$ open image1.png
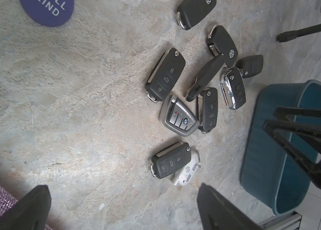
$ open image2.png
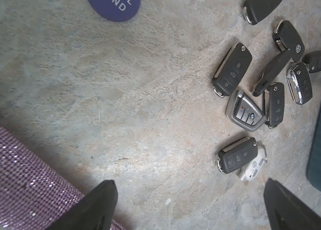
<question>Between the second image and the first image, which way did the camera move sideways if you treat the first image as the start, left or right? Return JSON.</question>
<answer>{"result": "left"}</answer>
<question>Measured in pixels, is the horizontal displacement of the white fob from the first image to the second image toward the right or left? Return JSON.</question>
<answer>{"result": "right"}</answer>
